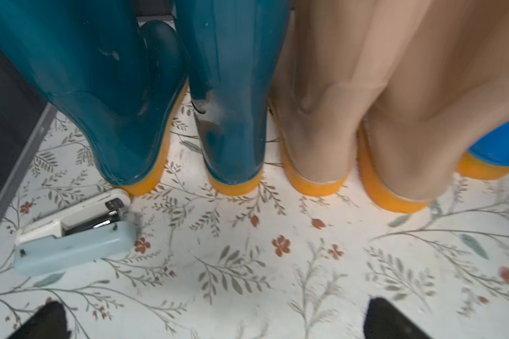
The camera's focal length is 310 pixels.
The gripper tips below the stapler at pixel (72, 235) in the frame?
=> yes
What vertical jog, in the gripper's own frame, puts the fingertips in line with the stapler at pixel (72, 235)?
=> 10.1 cm down
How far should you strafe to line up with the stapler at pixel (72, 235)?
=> 12.2 cm left
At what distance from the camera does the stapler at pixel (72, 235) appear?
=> 26.6 cm
